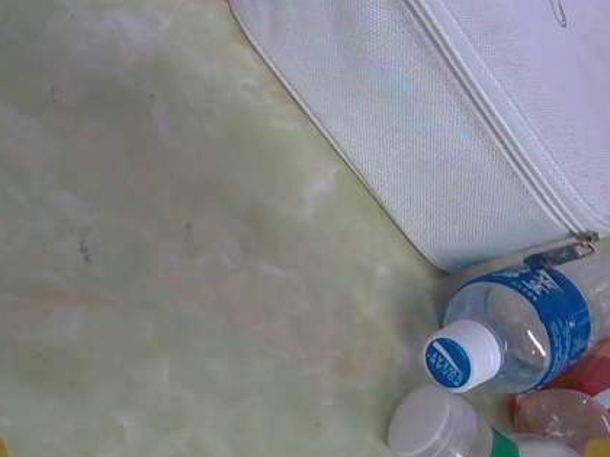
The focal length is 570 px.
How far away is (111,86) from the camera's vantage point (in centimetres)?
23.4

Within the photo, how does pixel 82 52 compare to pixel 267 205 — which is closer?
pixel 82 52

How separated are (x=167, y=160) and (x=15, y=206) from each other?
0.217 feet

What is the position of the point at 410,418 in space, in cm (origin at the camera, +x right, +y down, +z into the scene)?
(4.8, 8.7, 25.9)

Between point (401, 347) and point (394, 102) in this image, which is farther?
point (401, 347)

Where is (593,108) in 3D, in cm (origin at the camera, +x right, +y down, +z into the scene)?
(15.3, -6.4, 31.0)

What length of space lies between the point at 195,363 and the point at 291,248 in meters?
0.07

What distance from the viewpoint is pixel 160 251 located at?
22.5cm

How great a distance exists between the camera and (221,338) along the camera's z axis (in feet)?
0.76

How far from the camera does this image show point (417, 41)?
25.0 centimetres

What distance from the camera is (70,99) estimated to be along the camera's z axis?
221 mm

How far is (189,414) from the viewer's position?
0.21 m

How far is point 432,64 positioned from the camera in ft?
0.83

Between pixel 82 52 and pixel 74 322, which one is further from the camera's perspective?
pixel 82 52

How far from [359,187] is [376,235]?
28 millimetres

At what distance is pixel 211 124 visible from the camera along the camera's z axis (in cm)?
26.2

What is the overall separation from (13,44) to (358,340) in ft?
0.64

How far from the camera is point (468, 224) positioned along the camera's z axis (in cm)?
29.6

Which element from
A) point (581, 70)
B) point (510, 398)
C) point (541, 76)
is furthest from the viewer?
point (510, 398)

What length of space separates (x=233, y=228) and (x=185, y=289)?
3.8 cm

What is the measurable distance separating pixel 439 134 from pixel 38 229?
0.586 feet

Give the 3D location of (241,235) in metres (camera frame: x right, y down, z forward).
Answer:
(-0.028, 0.003, 0.253)

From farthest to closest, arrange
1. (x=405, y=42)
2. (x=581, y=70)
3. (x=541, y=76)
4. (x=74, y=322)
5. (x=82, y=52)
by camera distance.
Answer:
(x=581, y=70)
(x=541, y=76)
(x=405, y=42)
(x=82, y=52)
(x=74, y=322)
